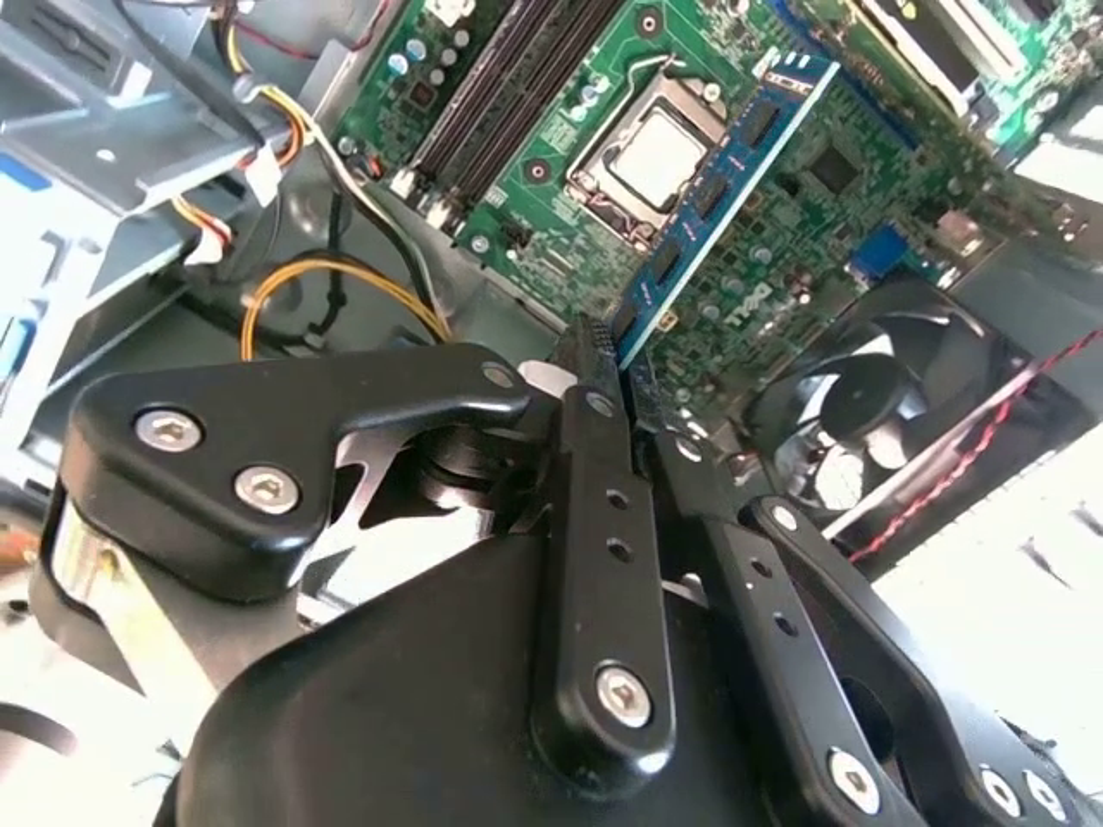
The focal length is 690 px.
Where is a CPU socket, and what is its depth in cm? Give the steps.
Location: (629, 176)
Edges: (601, 220), (695, 79)
Apparent span = sqrt((695 - 601)**2 + (220 - 79)**2) = 169 px
Physical span ~ 7.0 cm
Depth = focal length * physical span / apparent span = 690 * 7.0 / 169 = 28.6 cm
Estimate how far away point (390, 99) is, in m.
0.292
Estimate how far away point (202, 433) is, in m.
0.077
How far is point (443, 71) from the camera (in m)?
0.283
